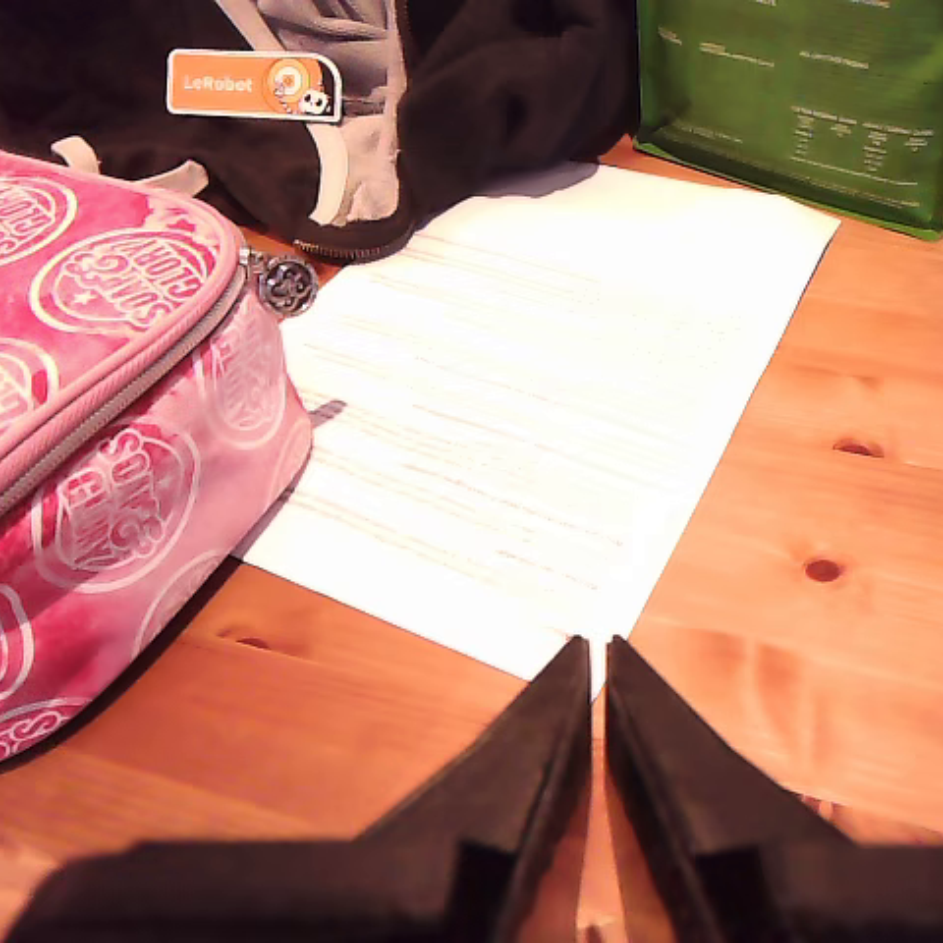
In terms of distance to the camera, which is greater: the orange tag or the bag at (869, 109)?
Probably the orange tag.
What would a ruler say the orange tag is, lengthwise?
Best guess, 10.1 cm.
How far does the zipper at (205, 325) lie from the point of view of this shot?
It's about 26.8 cm away.
the orange tag how wide
Roughly 3.6 cm.
